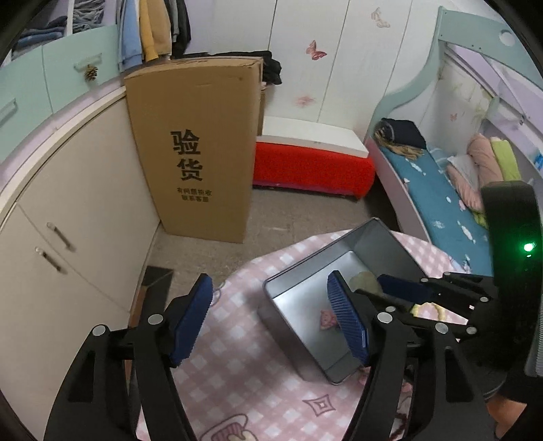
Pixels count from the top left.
**Pick the nearer of the tall cardboard box seen at 200,145 and the bed seen at 441,203.**
tall cardboard box

**The tall cardboard box seen at 200,145 from the bed seen at 441,203, distance (m)? Round it. Just the number.**
1.22

**Tell me if the point at 410,306 is beyond 0.4 meters from the camera. True or false?**
false

**What's the z-distance of the red bench seen at 312,166 from the camera (m)? Round it. Just the number.**
1.16

**what's the gap in depth from the point at 387,381 to the point at 347,320
In m, please. Round it. Just the number.**
0.04

**Out of the point at 309,204 and the point at 391,188, which one is the farther away?**
point at 309,204

**Is the point at 316,259 less than 0.44 meters out from the lens? True or false?**
true

